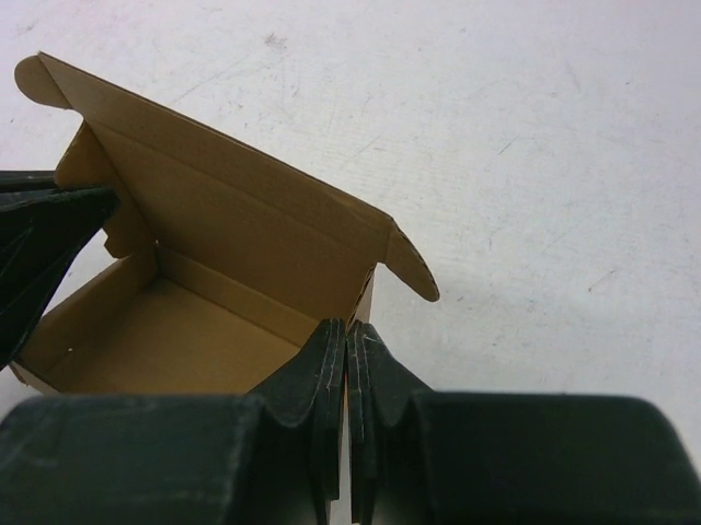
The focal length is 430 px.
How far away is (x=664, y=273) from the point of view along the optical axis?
233 mm

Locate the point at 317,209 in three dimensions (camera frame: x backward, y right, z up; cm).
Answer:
(-13.5, -1.0, 1.6)

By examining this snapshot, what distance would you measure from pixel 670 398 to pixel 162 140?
0.251m

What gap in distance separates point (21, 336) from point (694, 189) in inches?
13.73

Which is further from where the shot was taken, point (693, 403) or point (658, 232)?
point (658, 232)

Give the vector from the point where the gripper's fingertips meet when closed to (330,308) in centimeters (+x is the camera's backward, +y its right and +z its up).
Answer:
(-3.6, -0.5, -0.2)

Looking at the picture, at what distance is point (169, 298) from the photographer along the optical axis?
22.6cm

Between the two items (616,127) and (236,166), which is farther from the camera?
(616,127)

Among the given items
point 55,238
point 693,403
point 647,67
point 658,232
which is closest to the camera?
point 55,238

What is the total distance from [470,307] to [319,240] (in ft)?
0.374

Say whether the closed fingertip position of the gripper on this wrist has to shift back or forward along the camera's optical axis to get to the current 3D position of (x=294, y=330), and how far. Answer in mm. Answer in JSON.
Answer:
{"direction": "forward", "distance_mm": 63}

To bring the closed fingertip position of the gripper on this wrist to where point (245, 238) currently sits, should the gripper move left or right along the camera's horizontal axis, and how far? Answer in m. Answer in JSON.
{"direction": "left", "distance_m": 0.038}

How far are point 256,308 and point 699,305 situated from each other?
0.758 ft

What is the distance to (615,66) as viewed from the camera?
0.988 feet

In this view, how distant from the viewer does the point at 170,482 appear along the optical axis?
2.8 centimetres

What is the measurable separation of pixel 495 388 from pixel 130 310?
7.40 inches

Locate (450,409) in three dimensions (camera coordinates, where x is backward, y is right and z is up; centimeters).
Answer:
(-3.2, 0.8, -1.1)

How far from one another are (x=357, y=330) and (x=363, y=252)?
0.089 feet

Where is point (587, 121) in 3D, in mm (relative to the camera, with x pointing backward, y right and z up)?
(-280, 157, 91)

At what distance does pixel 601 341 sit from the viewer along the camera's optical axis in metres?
0.218

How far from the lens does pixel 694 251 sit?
238mm

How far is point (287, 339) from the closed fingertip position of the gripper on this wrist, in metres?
0.077

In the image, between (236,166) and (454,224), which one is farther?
(454,224)

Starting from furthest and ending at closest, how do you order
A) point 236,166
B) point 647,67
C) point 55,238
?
point 647,67 > point 55,238 > point 236,166

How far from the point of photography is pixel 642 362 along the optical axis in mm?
213

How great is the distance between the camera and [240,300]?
216mm

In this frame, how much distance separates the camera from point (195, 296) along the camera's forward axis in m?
0.227
